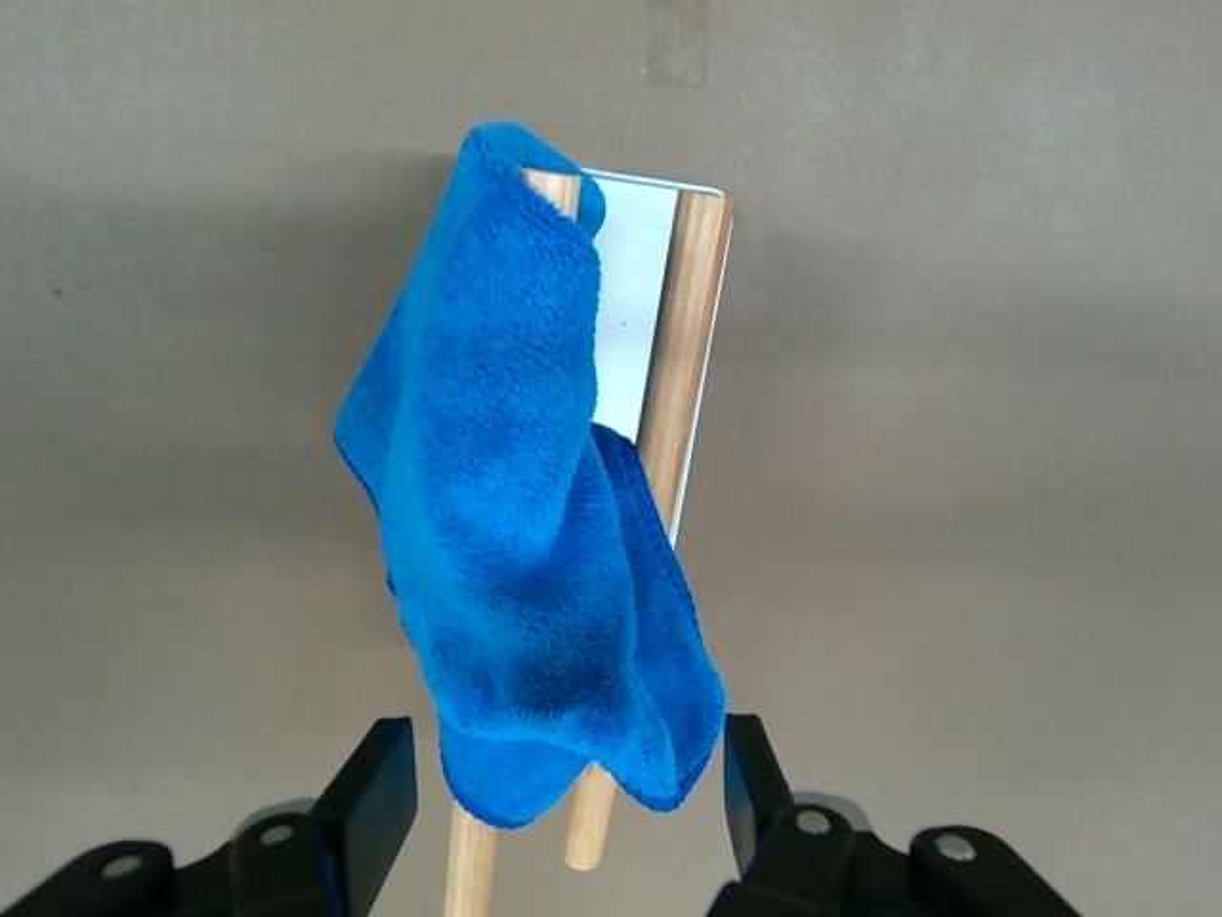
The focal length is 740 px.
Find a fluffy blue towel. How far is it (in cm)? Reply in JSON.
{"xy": [541, 591], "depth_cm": 18.1}
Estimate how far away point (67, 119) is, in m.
0.26
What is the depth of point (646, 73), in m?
0.27
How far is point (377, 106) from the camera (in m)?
0.27
